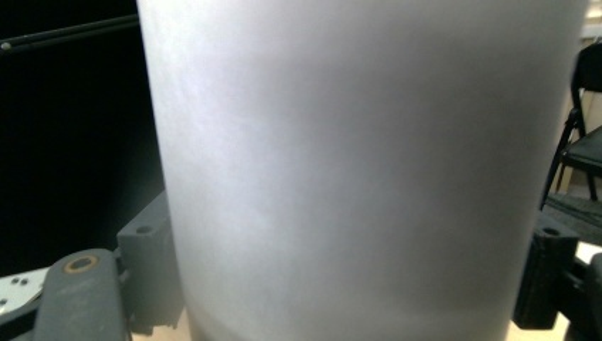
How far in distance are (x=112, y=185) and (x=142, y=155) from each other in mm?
162

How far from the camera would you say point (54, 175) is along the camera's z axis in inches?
42.00

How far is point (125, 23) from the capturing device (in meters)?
1.134

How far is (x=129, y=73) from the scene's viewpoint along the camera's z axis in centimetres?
118.6

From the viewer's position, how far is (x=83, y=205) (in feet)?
3.764

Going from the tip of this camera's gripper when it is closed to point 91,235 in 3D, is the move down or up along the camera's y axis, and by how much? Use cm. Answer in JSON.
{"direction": "down", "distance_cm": 24.0}

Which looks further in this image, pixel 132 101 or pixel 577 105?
pixel 132 101

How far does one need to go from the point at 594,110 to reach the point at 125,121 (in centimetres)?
175.4

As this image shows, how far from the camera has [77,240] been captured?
1.156 metres

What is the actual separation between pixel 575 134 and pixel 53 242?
6.040ft

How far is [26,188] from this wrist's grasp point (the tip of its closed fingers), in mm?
1292

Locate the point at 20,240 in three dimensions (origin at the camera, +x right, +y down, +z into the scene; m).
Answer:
(-0.943, 0.235, 1.034)

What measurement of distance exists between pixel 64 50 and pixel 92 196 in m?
0.521

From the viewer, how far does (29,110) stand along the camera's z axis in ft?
3.240

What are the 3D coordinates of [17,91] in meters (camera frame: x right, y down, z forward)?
(-0.882, -0.249, 0.958)

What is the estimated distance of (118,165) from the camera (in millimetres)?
1214

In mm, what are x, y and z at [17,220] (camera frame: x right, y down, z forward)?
(-938, 165, 1018)

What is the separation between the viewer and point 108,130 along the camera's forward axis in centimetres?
116.8

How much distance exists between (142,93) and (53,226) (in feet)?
1.928

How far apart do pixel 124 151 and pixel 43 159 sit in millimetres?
255

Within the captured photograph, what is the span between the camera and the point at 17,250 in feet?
3.389

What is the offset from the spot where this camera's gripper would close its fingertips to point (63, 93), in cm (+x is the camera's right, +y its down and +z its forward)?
(-81.6, -27.5, 93.0)

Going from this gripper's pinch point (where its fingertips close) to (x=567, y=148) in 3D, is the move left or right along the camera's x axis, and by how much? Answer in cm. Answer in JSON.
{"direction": "right", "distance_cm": 83.7}
